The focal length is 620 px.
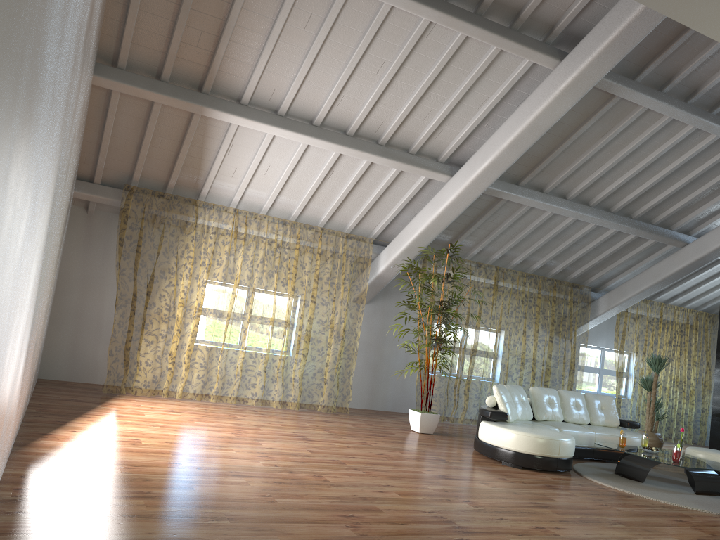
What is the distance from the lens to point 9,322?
2.07 meters

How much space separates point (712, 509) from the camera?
559 cm

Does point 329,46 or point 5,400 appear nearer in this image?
point 5,400

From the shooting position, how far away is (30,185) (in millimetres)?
1874

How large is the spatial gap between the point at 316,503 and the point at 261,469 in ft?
2.82

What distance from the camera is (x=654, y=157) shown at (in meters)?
8.07

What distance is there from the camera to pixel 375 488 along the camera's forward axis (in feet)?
15.1

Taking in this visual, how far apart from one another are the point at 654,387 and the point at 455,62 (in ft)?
21.4

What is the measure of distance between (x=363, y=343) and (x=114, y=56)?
5.59 metres

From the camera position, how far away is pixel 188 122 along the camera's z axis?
279 inches

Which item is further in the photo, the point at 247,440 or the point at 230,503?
the point at 247,440

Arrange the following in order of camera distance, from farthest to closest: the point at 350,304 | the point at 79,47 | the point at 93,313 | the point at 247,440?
1. the point at 350,304
2. the point at 93,313
3. the point at 247,440
4. the point at 79,47

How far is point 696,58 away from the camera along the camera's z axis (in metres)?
6.70

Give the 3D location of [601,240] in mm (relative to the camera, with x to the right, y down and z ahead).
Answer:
(3778, -467, 9753)

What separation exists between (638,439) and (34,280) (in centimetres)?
735

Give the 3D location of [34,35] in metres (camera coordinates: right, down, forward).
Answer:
(-0.68, -0.49, 1.31)

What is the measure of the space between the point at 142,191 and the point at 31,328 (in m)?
12.7

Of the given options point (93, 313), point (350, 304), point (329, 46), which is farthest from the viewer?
point (350, 304)

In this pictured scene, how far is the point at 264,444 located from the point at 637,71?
5.56 m

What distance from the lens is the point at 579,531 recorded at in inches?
165

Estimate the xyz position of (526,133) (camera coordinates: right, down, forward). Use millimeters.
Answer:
(1802, -1474, 6755)

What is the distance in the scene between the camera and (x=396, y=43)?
6321 millimetres

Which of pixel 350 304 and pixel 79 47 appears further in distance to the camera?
pixel 350 304
